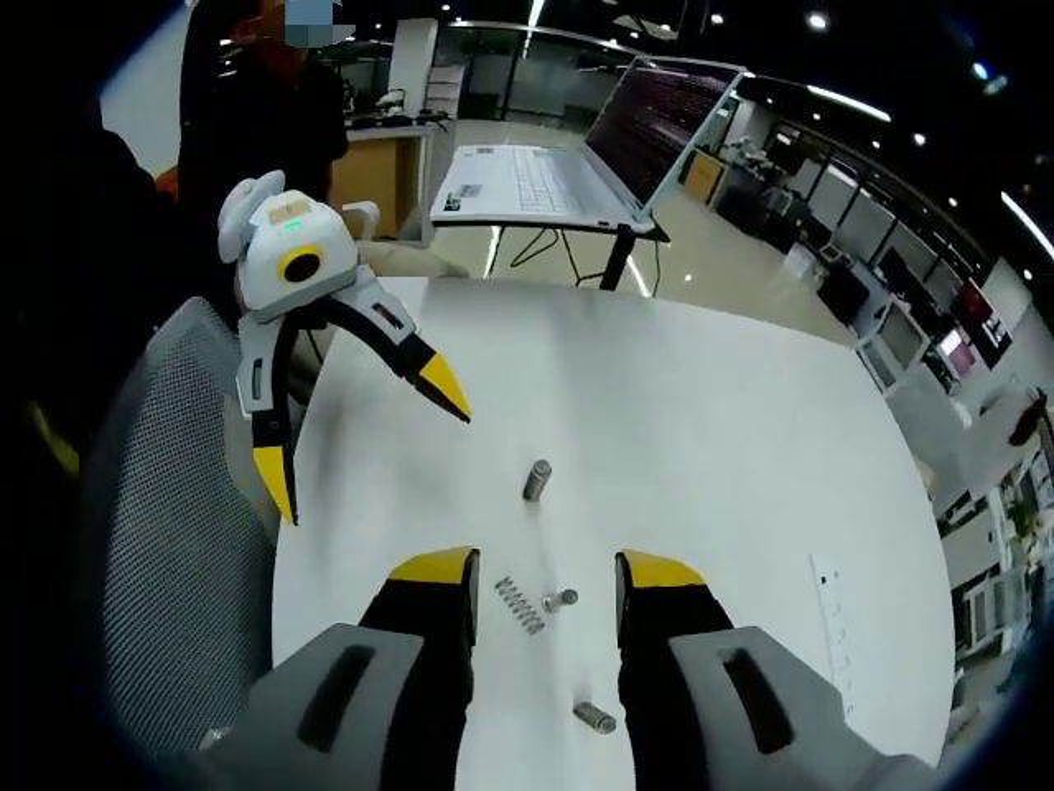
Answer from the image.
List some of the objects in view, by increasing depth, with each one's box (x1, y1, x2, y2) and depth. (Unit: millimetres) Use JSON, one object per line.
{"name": "small metal cylinder", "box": [542, 588, 578, 613], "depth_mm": 227}
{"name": "metal spring", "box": [494, 577, 545, 636], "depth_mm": 238}
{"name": "small metal cylinder", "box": [522, 460, 552, 501], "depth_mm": 260}
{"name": "silver laptop", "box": [430, 58, 743, 232], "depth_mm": 345}
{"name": "wooden desk", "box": [331, 125, 453, 246], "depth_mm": 1568}
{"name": "wooden desk", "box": [683, 152, 725, 204], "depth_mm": 3621}

